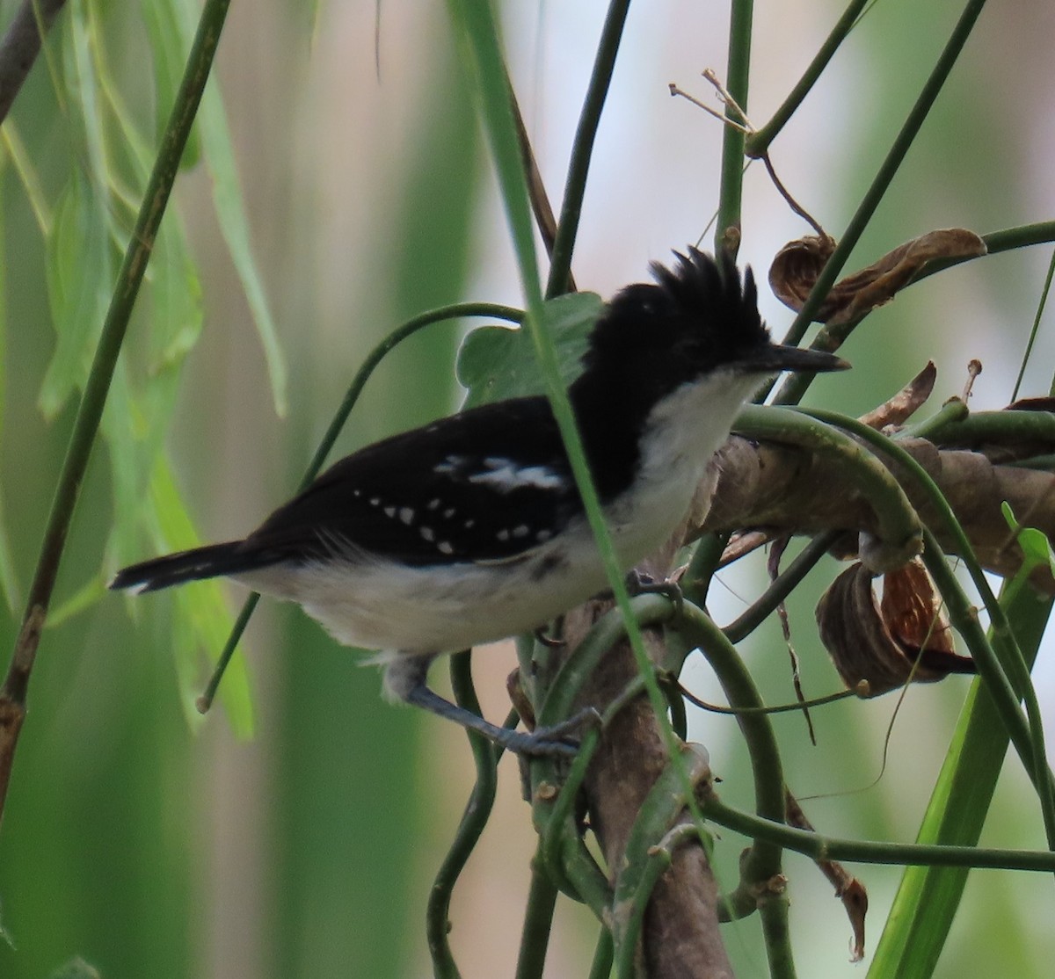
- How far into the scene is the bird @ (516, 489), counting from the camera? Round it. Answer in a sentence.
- The distance between the lens and the bird @ (516, 489) is 33 centimetres.
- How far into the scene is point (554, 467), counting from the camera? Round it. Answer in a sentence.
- The distance between the lens and point (554, 467) is 33 centimetres.
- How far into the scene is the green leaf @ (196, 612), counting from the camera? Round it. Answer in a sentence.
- The distance between the lens and the green leaf @ (196, 612) is 31 centimetres.
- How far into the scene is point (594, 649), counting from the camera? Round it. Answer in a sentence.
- The distance between the lens and point (594, 649) is 26 centimetres.
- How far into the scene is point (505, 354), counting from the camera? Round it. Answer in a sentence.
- The distance between the lens and point (505, 354) is 31 centimetres.
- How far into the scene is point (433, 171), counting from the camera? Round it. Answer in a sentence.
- The distance between the lens and point (433, 171) is 38 centimetres.
